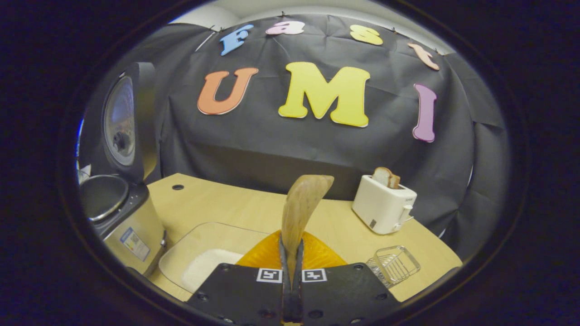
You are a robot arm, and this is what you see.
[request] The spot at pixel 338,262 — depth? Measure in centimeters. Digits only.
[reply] 8.0
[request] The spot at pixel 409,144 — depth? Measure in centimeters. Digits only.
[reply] 45.3
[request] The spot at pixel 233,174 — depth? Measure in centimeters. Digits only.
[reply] 65.6
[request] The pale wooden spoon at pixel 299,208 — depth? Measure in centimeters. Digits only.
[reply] 10.7
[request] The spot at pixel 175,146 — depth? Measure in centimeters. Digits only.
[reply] 68.5
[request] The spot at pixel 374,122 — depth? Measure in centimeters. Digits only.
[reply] 47.5
